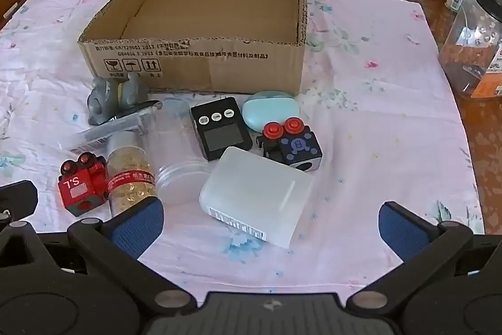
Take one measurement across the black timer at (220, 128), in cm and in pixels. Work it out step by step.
Real span: about 4.9 cm
Opposite edges: (198, 135), (243, 121)
Span in pixels = sqrt((243 - 198)^2 + (135 - 121)^2) = 47 px
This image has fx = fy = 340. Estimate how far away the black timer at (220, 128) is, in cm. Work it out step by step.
Distance from the camera = focal length * real span / span in pixels = 340 * 4.9 / 47 = 35.4 cm
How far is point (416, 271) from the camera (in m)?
0.063
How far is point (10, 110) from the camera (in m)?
0.345
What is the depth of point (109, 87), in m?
0.327
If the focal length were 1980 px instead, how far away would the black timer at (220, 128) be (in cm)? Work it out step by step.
Distance from the camera = focal length * real span / span in pixels = 1980 * 4.9 / 47 = 206.4 cm
